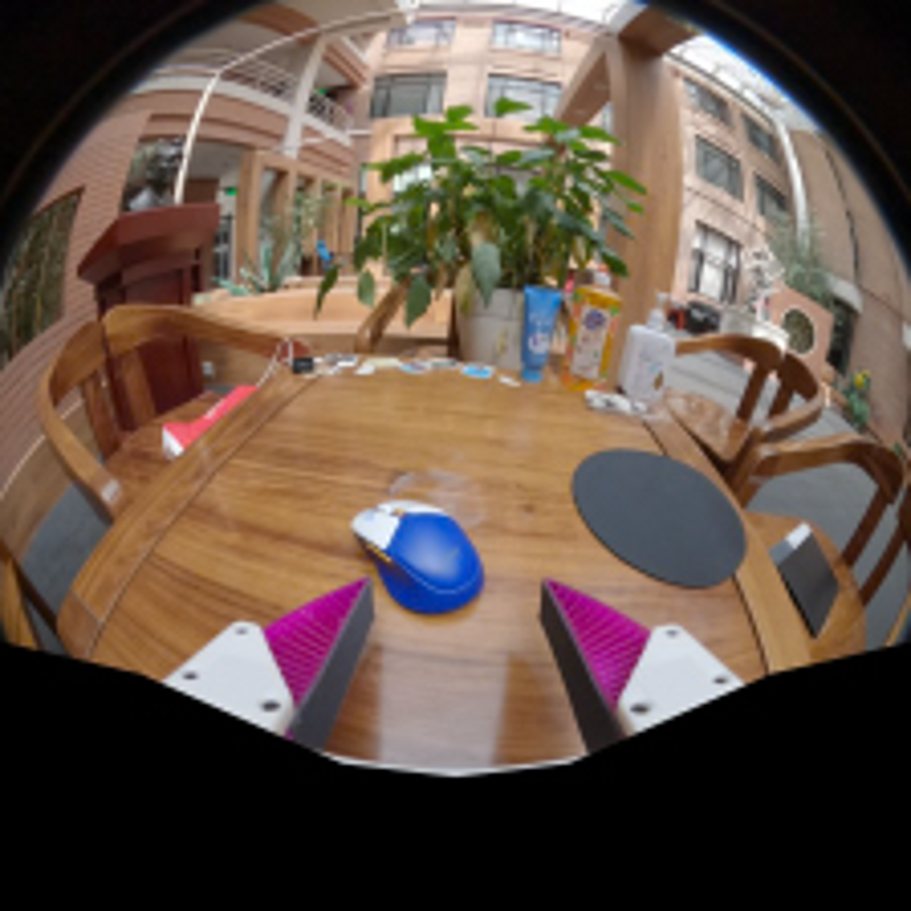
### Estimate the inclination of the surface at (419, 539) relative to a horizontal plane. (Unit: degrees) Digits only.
12

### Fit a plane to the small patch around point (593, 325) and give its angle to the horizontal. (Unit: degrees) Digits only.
89

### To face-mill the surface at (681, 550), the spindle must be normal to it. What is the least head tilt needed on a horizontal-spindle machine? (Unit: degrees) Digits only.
90

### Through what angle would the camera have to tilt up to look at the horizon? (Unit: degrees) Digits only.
33

